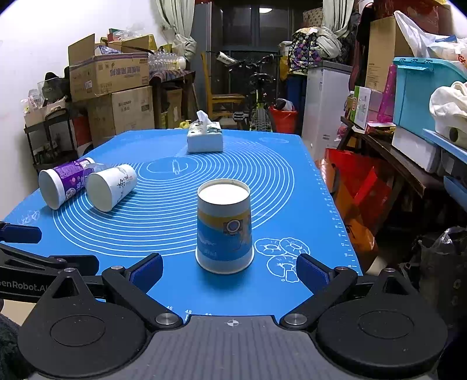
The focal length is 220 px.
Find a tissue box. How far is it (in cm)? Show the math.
Position in the image: (200, 140)
Edge pixels: (187, 137), (222, 136)
Size in pixels = sqrt((222 - 187)^2 + (137 - 136)^2) = 35 px
Actual size ≈ 8.7 cm
Depth = focal length * actual size / size in pixels = 220 * 8.7 / 35 = 54.7 cm
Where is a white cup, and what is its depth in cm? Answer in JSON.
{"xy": [107, 186], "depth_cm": 29.6}
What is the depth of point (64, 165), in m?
0.33
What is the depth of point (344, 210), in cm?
69.3
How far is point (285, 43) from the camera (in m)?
2.05
